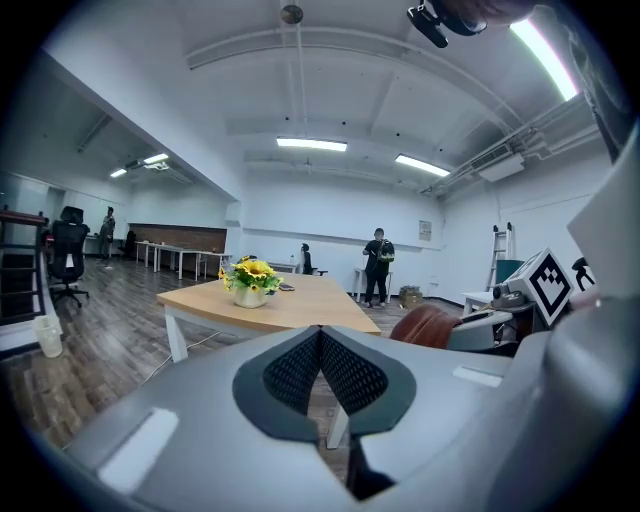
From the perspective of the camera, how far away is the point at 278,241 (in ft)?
12.25

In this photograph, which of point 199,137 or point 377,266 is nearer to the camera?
point 199,137

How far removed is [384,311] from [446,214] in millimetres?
3561

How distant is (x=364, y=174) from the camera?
3392 mm

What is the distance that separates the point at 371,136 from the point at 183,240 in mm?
5521

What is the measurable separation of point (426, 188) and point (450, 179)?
28.05 inches

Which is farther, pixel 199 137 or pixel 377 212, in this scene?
pixel 377 212

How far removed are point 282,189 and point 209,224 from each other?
89.11 inches

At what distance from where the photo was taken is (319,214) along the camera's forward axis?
367.6cm

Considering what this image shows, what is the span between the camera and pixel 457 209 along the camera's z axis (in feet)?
10.68

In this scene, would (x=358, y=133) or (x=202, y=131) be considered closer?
(x=202, y=131)

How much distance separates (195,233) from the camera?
3605 millimetres

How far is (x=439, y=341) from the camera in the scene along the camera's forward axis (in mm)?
133

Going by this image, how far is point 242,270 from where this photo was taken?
1.592ft

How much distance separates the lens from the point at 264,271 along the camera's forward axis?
20.88 inches

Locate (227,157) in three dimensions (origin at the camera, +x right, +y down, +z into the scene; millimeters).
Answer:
(-1916, -1998, 2544)

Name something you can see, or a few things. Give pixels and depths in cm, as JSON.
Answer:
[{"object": "plant", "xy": [250, 279], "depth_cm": 48.7}, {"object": "person", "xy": [378, 264], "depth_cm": 291.9}]

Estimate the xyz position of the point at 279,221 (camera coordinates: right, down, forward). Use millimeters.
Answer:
(-997, -792, 3642)
